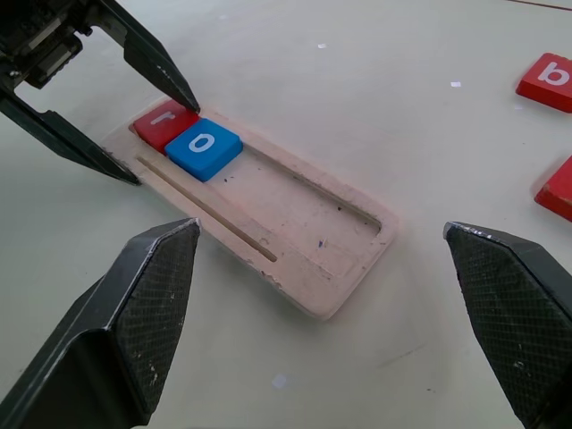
### Give me the range from the camera to point <470, 293>. In m, please. Round it.
0.09 m

### Give me the range from the camera to point <529, 66>. In m, please. Round it.
0.20 m

### Give me the range from the camera to point <287, 123>. In m, please. Round it.
0.20 m

### Give me the range from the camera to point <404, 327>. In m, please. Round it.
0.13 m

### Give me the range from the camera to point <126, 328>. In m, please. Round it.
0.06 m

### Give me the range from the camera to point <107, 300>. In m, please. Round it.
0.06 m

### Give the depth of point <116, 398> relative to the camera. In m, please. Round it.
0.06 m

